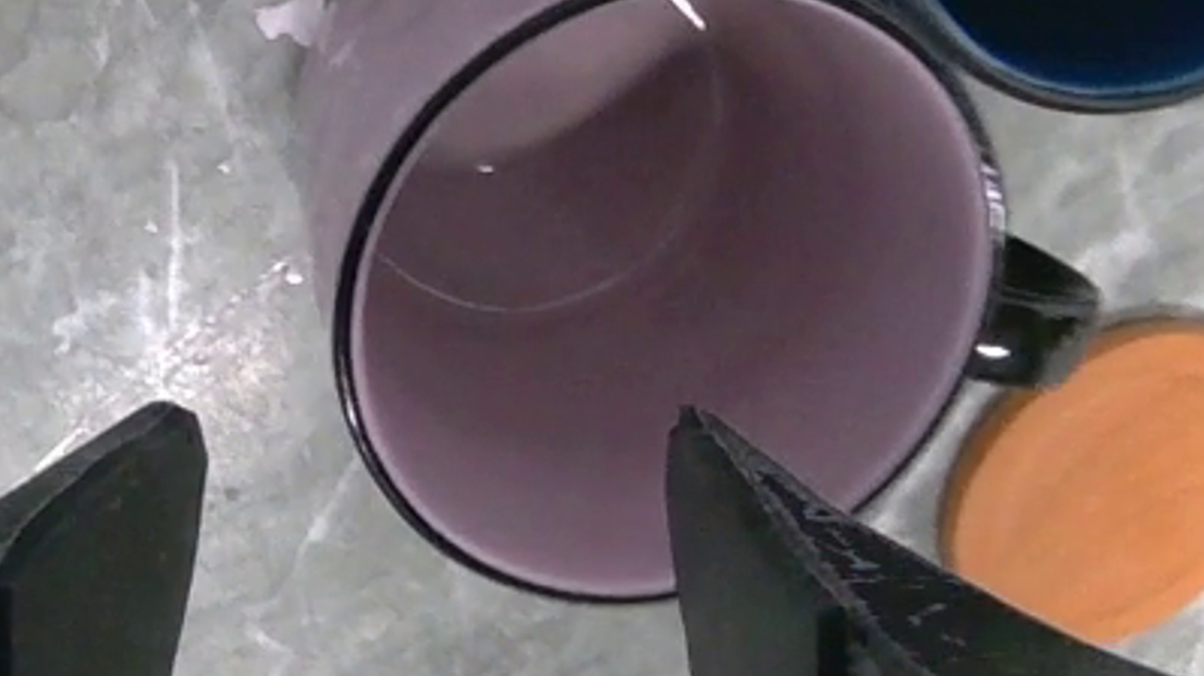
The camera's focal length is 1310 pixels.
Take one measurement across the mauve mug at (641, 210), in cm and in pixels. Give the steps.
Actual size ~ 8.1 cm
Opposite edges: (346, 406), (907, 35)
Size in the image = sqrt((907 - 346)**2 + (406 - 35)**2) = 673 px
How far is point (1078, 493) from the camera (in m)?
0.307
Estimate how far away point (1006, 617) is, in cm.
8.7
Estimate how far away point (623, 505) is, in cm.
19.5
